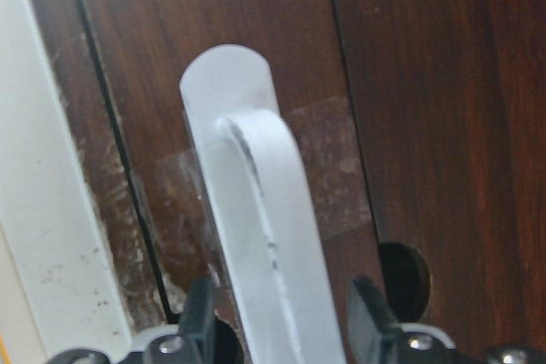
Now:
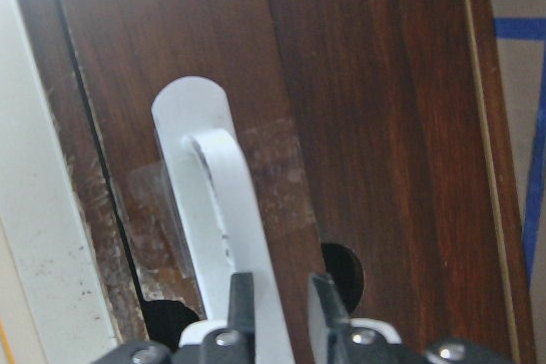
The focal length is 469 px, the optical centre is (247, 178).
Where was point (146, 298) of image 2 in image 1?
[174, 310]
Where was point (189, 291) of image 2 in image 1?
[224, 302]
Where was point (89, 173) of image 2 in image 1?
[104, 160]
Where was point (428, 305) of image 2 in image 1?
[504, 314]
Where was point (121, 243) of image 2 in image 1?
[144, 245]
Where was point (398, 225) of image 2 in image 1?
[472, 220]
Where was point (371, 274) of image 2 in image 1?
[439, 279]
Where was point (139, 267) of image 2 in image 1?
[165, 274]
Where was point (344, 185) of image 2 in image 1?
[409, 173]
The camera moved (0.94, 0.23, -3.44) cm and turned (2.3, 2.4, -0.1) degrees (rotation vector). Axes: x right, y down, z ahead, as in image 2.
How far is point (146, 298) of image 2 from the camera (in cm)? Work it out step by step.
In image 1: (174, 310)
Lens distortion: small
Without the rotation = (174, 310) rotated by (-2.3, -2.4, 0.1) degrees = (152, 331)
Disparity in y = 331 - 298 = 33 px
Pixels from centre = 331 - 178 = 153 px
Depth = (focal length * move down - pixels from centre * move ahead) / disparity = (469 * 0.23 - 153 * (-3.44)) / 33 = (107.87 - (-526.32)) / 33 = 634.19 / 33 = 19.2 cm
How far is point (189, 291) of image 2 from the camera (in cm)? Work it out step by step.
In image 1: (224, 302)
Lens distortion: small
Without the rotation = (224, 302) rotated by (-2.3, -2.4, 0.1) degrees = (204, 323)
Disparity in y = 323 - 291 = 32 px
Pixels from centre = 323 - 178 = 145 px
Depth = (focal length * move down - pixels from centre * move ahead) / disparity = (469 * 0.23 - 145 * (-3.44)) / 32 = (107.87 - (-498.8)) / 32 = 606.67 / 32 = 19.0 cm
